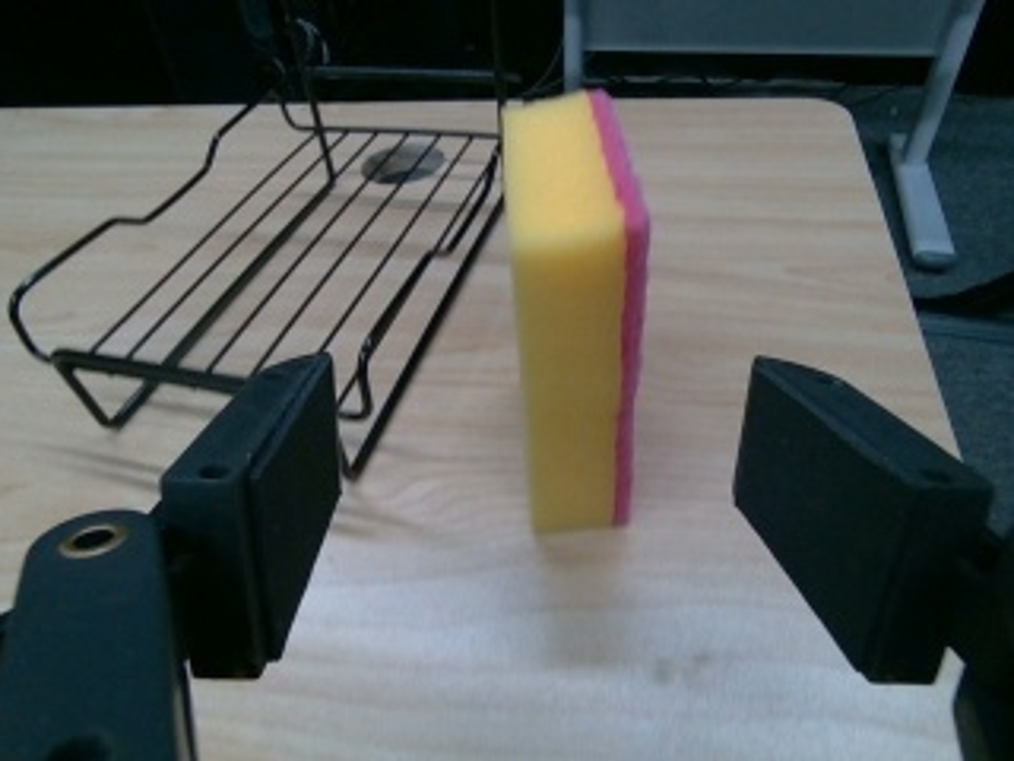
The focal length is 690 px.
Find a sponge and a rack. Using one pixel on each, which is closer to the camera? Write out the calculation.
Sponge: pixel (571, 185), depth ≈ 15.3 cm
Rack: pixel (318, 264), depth ≈ 33.8 cm
Compare the depths: 15.3 < 33.8
Closer: sponge
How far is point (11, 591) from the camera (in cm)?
22.3
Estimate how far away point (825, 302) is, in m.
0.28
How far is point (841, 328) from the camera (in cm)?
26.7
